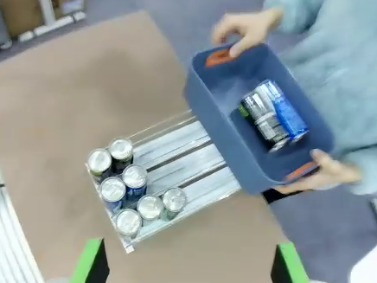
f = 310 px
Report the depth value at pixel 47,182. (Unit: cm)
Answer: Around 72.6 cm.
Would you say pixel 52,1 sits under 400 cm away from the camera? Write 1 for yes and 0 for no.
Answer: 1
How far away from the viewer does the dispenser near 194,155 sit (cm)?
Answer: 81.4 cm or so.
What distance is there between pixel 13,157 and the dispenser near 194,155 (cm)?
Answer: Around 48.2 cm.
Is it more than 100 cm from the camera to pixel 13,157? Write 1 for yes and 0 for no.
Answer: 0
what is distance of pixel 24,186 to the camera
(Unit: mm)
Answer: I'd say 709 mm.
